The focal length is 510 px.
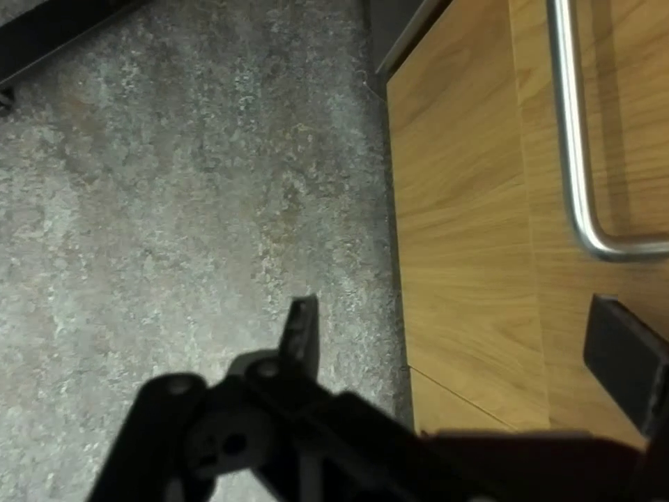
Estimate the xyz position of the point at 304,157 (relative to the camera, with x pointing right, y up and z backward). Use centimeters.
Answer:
(-5.3, 16.3, -89.7)

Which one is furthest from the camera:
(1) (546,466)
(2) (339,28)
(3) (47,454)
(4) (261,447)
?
(2) (339,28)

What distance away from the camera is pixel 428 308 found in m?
0.68

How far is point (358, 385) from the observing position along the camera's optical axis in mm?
895

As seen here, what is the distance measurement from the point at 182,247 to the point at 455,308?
48.0cm

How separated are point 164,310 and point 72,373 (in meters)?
0.17

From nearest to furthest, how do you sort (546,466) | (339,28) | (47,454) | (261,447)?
(546,466)
(261,447)
(47,454)
(339,28)

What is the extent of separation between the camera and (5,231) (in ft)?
2.69

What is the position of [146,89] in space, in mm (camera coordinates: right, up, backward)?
(-310, 267, -859)

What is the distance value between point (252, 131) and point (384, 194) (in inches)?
10.04

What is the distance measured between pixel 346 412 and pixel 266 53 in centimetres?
88.9

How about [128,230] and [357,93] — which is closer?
[128,230]

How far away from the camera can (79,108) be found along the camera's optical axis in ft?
2.76

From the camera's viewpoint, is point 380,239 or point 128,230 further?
point 380,239

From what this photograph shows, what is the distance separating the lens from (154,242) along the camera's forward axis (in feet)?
2.80

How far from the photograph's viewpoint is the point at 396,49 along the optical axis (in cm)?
73.8

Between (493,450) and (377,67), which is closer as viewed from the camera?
(493,450)

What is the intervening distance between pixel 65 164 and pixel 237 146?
0.892ft

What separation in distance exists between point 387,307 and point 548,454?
826 millimetres

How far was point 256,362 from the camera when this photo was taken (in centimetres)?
11.8

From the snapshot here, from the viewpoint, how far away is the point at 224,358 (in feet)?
2.83

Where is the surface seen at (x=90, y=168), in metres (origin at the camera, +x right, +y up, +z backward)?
(-0.394, 0.133, -0.841)

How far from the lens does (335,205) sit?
2.965 ft
